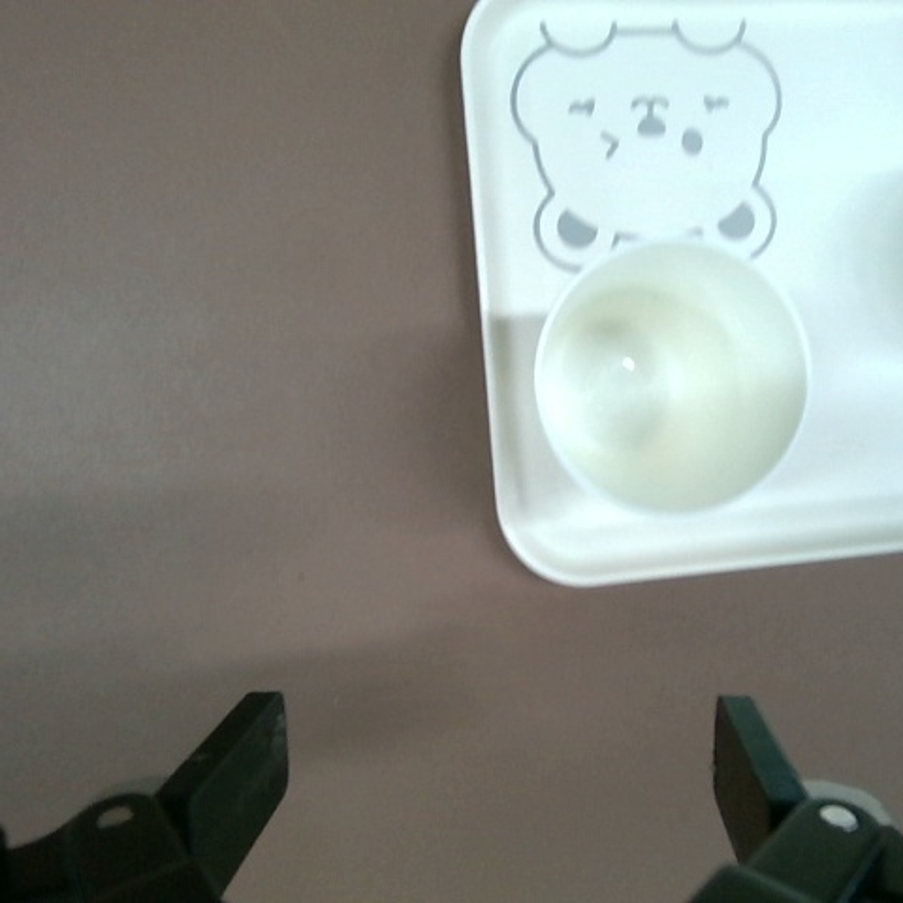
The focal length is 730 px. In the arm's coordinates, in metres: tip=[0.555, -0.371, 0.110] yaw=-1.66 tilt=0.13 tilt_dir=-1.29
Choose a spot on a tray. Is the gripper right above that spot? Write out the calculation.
Tray: pixel (843, 142)
Spot straight below the gripper: (482, 611)
Error right in the image ~ 0.146 m
Error up in the image ~ 0.180 m
Image right, in the arm's axes = (cos(yaw), sin(yaw)) = (cos(-1.66), sin(-1.66)) = (-0.089, -0.996)
Image up, in the arm's axes = (-sin(yaw), cos(yaw)) = (0.996, -0.089)
Move = error right * image right + error up * image up = 0.146 * (-0.089, -0.996) + 0.180 * (0.996, -0.089) = (0.166, -0.161) m
Goal = tip + move = (0.555, -0.371) + (0.166, -0.161) = (0.721, -0.532) m
Distance to move = sqrt(0.166**2 + (-0.161)**2) = 0.231 m
Lined up (within 0.02 m)? 0.231 >= 0.02, so no
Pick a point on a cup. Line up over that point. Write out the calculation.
Cup: pixel (672, 356)
Spot straight below the gripper: (482, 611)
Error right in the image ~ 0.075 m
Error up in the image ~ 0.096 m
Image right, in the arm's axes = (cos(yaw), sin(yaw)) = (cos(-1.66), sin(-1.66)) = (-0.089, -0.996)
Image up, in the arm's axes = (-sin(yaw), cos(yaw)) = (0.996, -0.089)
Move = error right * image right + error up * image up = 0.075 * (-0.089, -0.996) + 0.096 * (0.996, -0.089) = (0.089, -0.083) m
Goal = tip + move = (0.555, -0.371) + (0.089, -0.083) = (0.644, -0.454) m
Distance to move = sqrt(0.089**2 + (-0.083)**2) = 0.122 m
Already lined up (within 0.02 m)? 0.122 >= 0.02, so no
